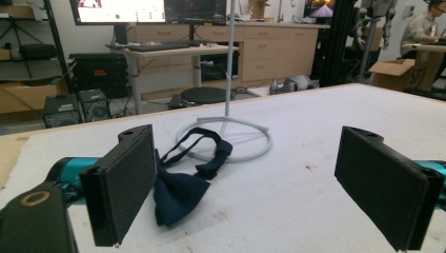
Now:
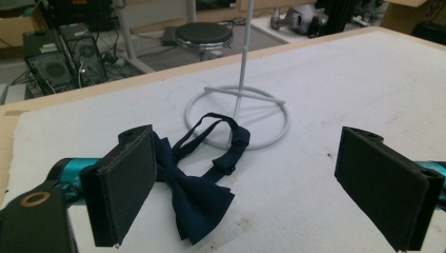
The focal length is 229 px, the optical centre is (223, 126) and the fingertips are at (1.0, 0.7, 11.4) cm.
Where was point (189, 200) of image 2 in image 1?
[169, 190]
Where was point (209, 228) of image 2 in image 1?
[185, 213]
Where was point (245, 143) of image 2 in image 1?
[227, 153]
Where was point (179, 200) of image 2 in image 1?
[160, 192]
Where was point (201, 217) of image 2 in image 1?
[178, 204]
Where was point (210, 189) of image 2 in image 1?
[188, 179]
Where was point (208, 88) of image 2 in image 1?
[200, 118]
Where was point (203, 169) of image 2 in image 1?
[187, 172]
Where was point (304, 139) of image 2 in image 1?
[285, 156]
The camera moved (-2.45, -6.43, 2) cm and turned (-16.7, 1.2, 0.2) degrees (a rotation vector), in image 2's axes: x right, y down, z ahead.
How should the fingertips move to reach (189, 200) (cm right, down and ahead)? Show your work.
Same point in image 1: (169, 190)
Lens distortion: small
With the camera's turn undone = (169, 190) rotated by (16.7, -1.2, -0.2) degrees = (166, 122)
Disparity in y = 122 - 200 = -78 px
Pixels from centre = 122 - 126 = -4 px
Depth = (focal length * move down - pixels from centre * move ahead) / disparity = (229 * (-6.43) - (-4) * 2) / (-78) = (-1472.47 - (-8)) / (-78) = -1464.47 / (-78) = 18.8 cm
Right of the camera = (x - centre x) * depth / focal length = (189 - 223) * 18.8 / 229 = -2.8 cm
Down from the camera = (y - centre y) * depth / focal length = (200 - 126) * 18.8 / 229 = 6.1 cm
From the fingertips = (right, down, depth) - fingertips = (-2.8, 6.1, 18.8) - (1.0, 0.7, 11.4) = (-3.8, 5.4, 7.4) cm
Would closing now pinch that exact spot? no
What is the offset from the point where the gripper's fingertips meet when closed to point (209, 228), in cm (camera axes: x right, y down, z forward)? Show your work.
Same point in image 1: (185, 213)
Lens distortion: small
With the camera's turn undone = (185, 213) rotated by (16.7, -1.2, -0.2) degrees = (183, 143)
Disparity in y = 143 - 228 = -85 px
Pixels from centre = 143 - 126 = 17 px
Depth = (focal length * move down - pixels from centre * move ahead) / disparity = (229 * (-6.43) - 17 * 2) / (-85) = (-1472.47 - 34) / (-85) = -1506.47 / (-85) = 17.7 cm
Right of the camera = (x - centre x) * depth / focal length = (209 - 223) * 17.7 / 229 = -1.1 cm
Down from the camera = (y - centre y) * depth / focal length = (228 - 126) * 17.7 / 229 = 7.9 cm
From the fingertips = (right, down, depth) - fingertips = (-1.1, 7.9, 17.7) - (1.0, 0.7, 11.4) = (-2.1, 7.2, 6.3) cm
Would closing now pinch that exact spot? no
